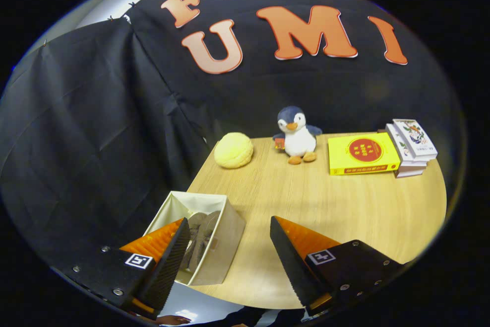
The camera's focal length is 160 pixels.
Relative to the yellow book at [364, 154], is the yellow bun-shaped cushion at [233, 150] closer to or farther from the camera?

farther

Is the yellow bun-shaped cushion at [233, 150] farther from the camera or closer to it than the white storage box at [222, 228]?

farther

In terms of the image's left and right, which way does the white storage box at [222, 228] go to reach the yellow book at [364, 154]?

right

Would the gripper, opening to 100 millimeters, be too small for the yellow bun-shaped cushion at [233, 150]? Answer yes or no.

yes

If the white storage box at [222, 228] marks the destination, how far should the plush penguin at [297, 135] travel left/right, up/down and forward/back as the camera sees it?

258 millimeters left, 264 millimeters down, 212 millimeters back

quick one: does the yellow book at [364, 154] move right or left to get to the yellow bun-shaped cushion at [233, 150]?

left

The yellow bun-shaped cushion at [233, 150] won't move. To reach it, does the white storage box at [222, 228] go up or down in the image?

up

